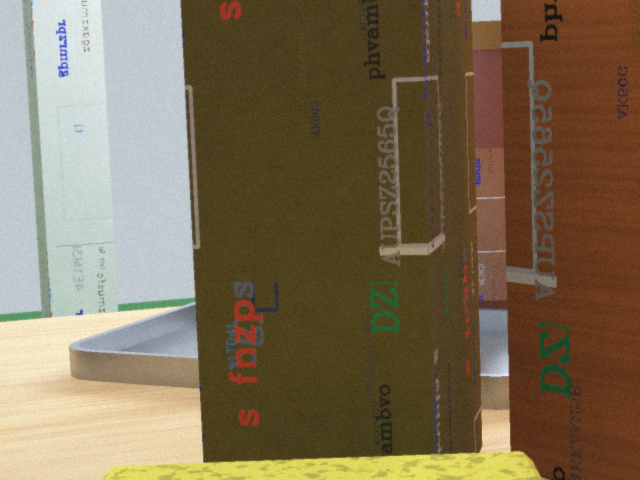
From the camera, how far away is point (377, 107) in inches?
14.15

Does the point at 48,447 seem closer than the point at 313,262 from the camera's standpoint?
No

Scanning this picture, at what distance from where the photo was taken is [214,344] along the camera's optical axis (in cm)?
37.8

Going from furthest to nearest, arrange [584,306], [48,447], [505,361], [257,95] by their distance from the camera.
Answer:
[505,361] → [48,447] → [584,306] → [257,95]

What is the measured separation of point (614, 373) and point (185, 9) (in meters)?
0.16

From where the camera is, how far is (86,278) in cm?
180.3

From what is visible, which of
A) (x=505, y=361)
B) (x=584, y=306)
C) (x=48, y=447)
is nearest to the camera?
(x=584, y=306)

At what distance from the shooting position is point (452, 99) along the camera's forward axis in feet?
1.32

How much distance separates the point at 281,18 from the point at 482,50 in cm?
30.9

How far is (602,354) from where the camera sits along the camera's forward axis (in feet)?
1.32

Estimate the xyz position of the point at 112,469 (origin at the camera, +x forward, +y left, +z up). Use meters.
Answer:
(0.336, 0.049, -0.055)

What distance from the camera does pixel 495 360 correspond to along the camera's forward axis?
1.908 feet

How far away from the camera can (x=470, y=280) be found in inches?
17.20

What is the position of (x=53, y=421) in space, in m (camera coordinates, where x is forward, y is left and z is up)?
(0.520, 0.098, -0.067)

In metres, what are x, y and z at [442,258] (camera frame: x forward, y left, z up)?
(0.383, -0.033, -0.005)

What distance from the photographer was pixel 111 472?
0.33 meters

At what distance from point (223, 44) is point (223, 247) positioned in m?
0.05

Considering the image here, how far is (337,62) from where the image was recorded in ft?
1.18

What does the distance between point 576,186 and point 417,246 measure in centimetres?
6.6

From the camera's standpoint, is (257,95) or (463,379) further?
(463,379)

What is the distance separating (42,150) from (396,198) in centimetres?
145.9
